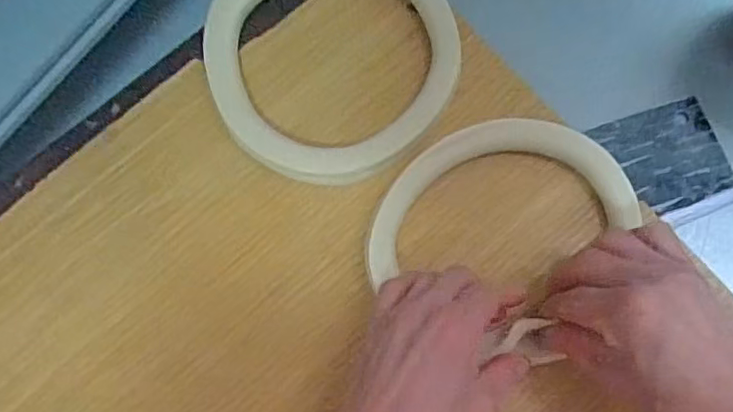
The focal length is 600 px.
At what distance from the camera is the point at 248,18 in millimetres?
434

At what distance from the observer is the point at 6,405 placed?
380 millimetres

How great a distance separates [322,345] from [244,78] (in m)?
0.186

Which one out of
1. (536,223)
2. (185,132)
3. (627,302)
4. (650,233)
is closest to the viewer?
(627,302)

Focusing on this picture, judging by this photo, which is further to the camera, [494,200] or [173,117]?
[173,117]

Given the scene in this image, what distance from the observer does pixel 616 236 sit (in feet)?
1.065

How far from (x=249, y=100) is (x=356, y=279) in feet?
0.462

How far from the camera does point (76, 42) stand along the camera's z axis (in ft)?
3.772

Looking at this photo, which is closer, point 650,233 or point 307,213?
point 650,233

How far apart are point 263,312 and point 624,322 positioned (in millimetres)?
215

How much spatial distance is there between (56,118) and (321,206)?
94.8 cm

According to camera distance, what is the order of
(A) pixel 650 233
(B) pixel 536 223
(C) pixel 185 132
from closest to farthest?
(A) pixel 650 233, (B) pixel 536 223, (C) pixel 185 132

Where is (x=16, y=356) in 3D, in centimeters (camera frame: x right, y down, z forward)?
(-21.8, 9.6, 38.8)

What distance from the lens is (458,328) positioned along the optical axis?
0.281 m

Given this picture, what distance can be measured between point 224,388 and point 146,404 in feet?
0.163

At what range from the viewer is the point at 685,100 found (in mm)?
416

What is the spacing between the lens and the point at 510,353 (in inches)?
13.08

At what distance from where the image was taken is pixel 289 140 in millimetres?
412

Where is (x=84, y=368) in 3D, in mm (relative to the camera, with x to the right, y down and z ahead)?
(-176, 103, 383)

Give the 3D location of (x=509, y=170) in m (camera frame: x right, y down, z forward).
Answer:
(0.094, -0.022, 0.389)

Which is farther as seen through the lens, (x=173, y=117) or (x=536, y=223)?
(x=173, y=117)

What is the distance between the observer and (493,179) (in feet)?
1.274

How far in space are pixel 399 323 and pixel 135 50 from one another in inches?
43.49
